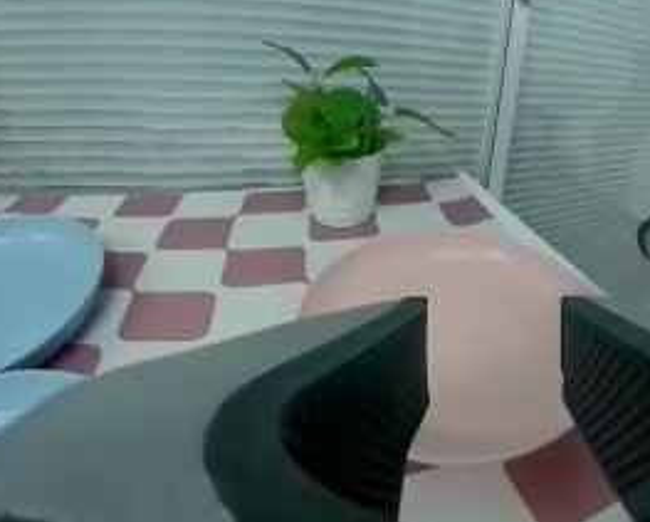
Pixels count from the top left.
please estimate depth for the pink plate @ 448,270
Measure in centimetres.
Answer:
38.6 centimetres.
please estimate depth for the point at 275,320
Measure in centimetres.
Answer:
36.9 centimetres.
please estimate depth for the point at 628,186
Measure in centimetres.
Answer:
71.1 centimetres.
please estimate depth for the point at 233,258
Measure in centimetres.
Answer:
44.9 centimetres.
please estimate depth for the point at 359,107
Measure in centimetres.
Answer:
42.5 centimetres.
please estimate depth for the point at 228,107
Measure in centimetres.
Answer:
54.4 centimetres.
